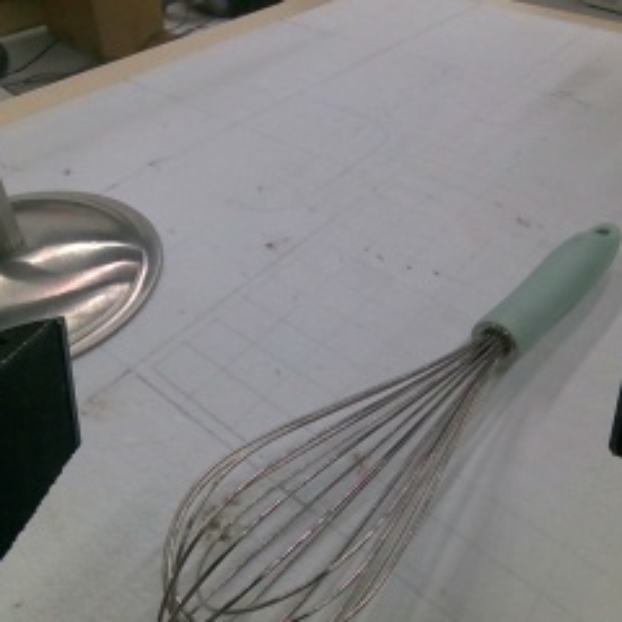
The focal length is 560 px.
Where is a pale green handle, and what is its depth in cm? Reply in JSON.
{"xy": [561, 281], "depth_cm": 25.2}
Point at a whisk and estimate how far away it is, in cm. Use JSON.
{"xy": [296, 519], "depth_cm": 19.5}
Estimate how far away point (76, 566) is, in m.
0.183
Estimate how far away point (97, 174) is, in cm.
36.1
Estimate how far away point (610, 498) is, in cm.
20.1
